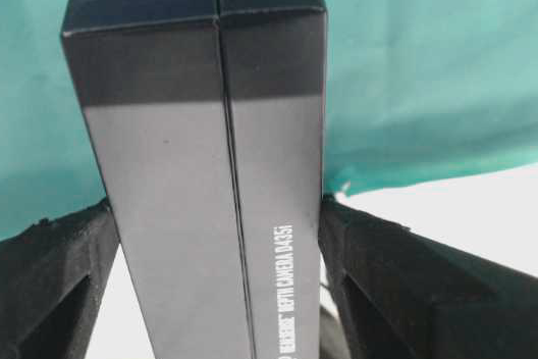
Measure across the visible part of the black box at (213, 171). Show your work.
Real size ≈ 5.1 cm
Edge pixels: (100, 171), (322, 171)
Size in pixels = 322 − 100 = 222 px
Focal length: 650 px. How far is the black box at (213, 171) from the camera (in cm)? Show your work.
Depth = focal length × real size / size in pixels = 650 × 5.1 / 222 = 14.9 cm
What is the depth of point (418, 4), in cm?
49.8
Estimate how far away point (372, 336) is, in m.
0.132
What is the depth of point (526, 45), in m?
0.536
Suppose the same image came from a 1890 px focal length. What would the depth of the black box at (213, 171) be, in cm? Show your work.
Depth = focal length × real size / size in pixels = 1890 × 5.1 / 222 = 43.4 cm
